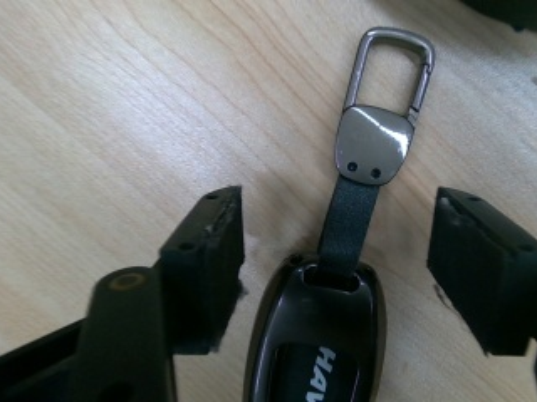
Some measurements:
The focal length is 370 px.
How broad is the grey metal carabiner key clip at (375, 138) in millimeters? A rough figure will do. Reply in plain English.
It measures about 21 millimeters.
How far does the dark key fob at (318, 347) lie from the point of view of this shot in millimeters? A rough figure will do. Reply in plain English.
Close to 102 millimeters.
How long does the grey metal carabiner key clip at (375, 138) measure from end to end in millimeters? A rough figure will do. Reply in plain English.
Maybe 44 millimeters.
